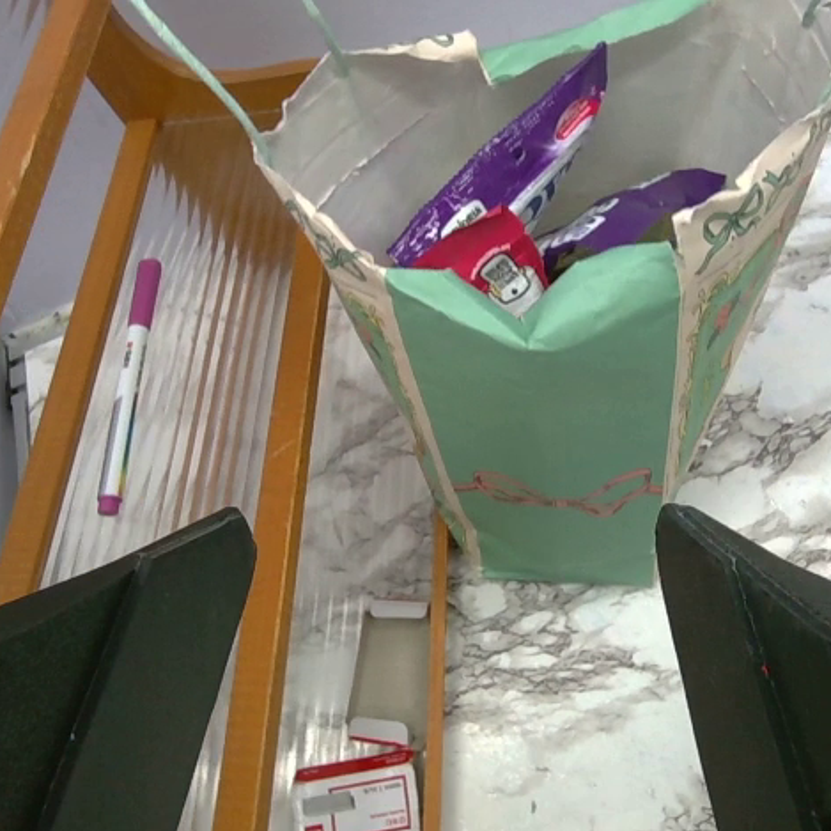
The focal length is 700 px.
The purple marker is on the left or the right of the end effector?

Should be left.

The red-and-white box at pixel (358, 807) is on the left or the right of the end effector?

Should be left.

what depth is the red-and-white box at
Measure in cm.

Maybe 37.4 cm.

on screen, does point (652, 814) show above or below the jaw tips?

Point (652, 814) appears below the jaw tips in the photo.

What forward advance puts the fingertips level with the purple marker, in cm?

Still 16.0 cm.

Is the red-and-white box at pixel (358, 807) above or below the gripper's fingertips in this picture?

In the picture, the red-and-white box at pixel (358, 807) is below the gripper's fingertips.

